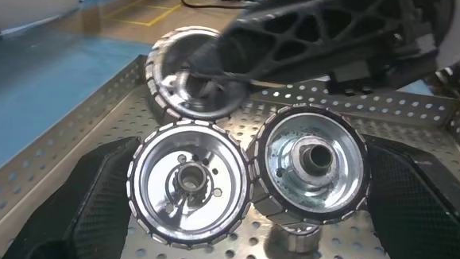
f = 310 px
Question: I'm curious how wide the metal roller at (x=189, y=184) is. [mm] Leave out the unit.
Answer: 34

